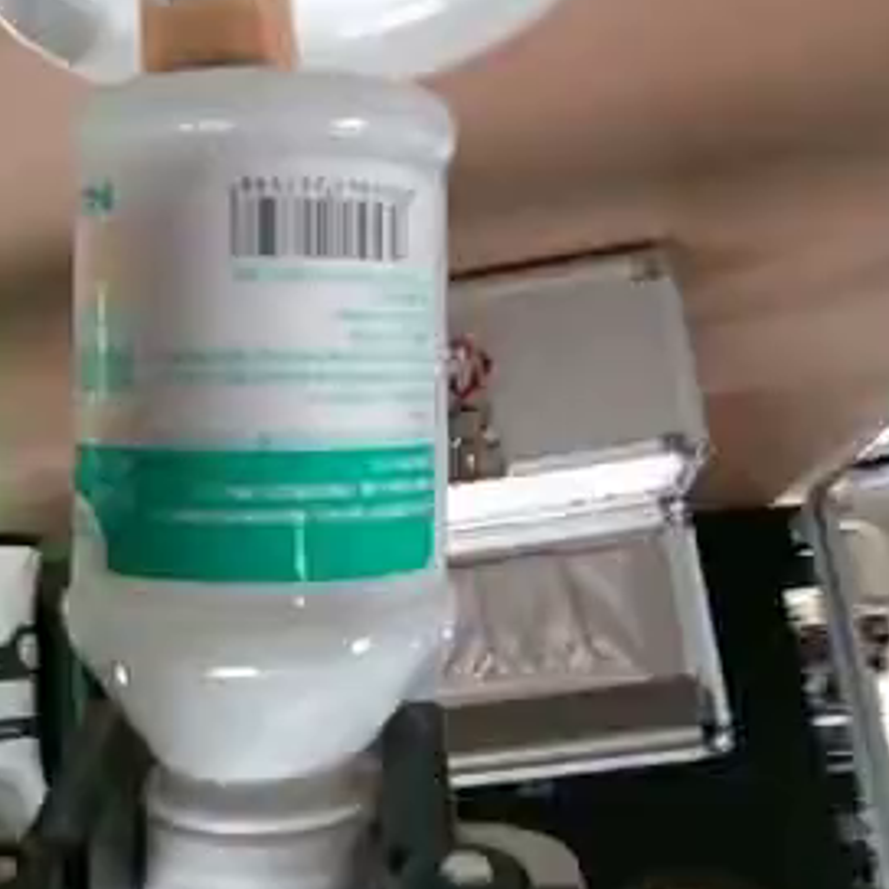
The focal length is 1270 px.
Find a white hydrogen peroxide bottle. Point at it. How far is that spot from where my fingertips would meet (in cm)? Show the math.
Where the fingertips would meet: at (268, 763), depth ≈ 15.6 cm
White hydrogen peroxide bottle: at (259, 603), depth ≈ 12.8 cm
Forward = object depth − fingertip depth = 12.8 − 15.6 = -2.8 cm
Right of the fingertips ≈ 0.1 cm
Down from the fingertips ≈ -2.5 cm
Straight-line distance = √(forward² + right² + down²) = √((-2.8)² + 0.1² + (-2.5)²) = 3.8 cm
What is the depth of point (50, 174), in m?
0.531
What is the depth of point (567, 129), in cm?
55.0
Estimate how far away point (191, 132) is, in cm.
13.4
